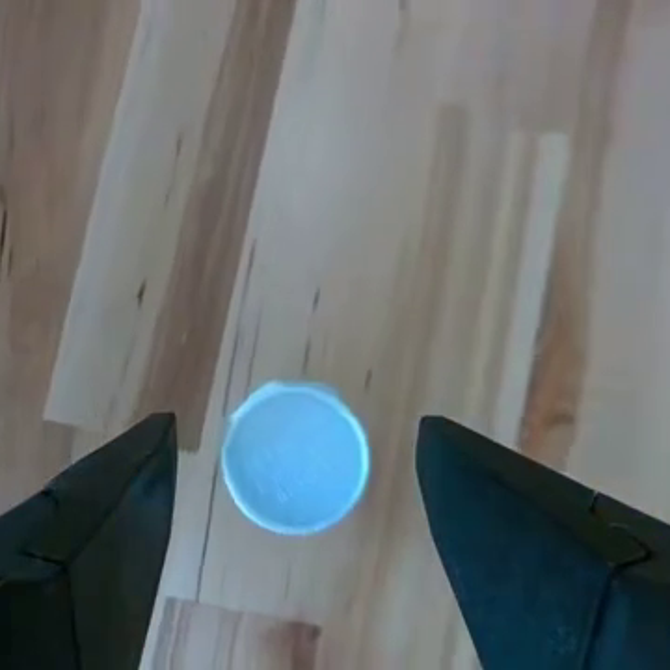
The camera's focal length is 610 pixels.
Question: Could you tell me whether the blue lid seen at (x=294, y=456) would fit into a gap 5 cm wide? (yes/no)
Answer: Yes

